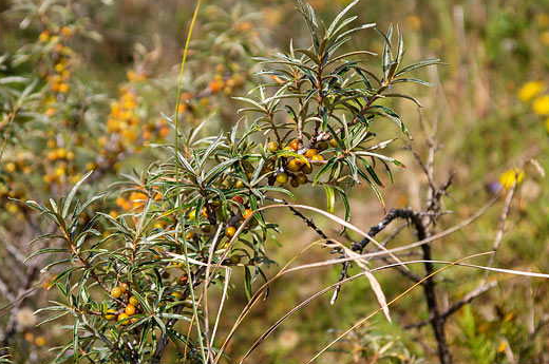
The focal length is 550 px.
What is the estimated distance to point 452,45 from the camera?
3.20 meters

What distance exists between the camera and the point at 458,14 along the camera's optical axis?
3.10 meters

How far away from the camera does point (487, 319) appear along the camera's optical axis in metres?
2.12

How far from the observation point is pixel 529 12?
410 cm

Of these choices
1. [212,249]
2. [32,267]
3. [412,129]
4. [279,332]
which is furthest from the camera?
[412,129]

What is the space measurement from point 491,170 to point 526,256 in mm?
764

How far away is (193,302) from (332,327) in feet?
4.61

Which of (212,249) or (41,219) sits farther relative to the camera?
(41,219)

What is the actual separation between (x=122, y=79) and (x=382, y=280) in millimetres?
2318

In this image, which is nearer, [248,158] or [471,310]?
[248,158]

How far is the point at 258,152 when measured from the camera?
4.02 feet

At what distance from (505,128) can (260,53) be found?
195 cm

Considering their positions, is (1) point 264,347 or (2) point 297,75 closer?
(2) point 297,75

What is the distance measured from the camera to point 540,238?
2.41m

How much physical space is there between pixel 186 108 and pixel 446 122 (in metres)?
1.98

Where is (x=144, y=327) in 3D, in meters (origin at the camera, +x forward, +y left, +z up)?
(1.06, 0.25, -0.28)

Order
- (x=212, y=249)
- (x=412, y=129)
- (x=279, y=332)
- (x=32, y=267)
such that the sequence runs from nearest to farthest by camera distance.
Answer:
(x=212, y=249)
(x=32, y=267)
(x=279, y=332)
(x=412, y=129)

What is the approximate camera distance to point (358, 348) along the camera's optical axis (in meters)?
1.43

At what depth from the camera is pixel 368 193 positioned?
3.21 metres

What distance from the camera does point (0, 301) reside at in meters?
2.03

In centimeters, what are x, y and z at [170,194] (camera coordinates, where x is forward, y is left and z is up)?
(109, 20, -2)

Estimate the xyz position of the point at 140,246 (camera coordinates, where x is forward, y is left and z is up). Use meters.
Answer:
(1.09, 0.26, -0.13)

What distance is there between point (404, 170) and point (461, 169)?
1.03 feet
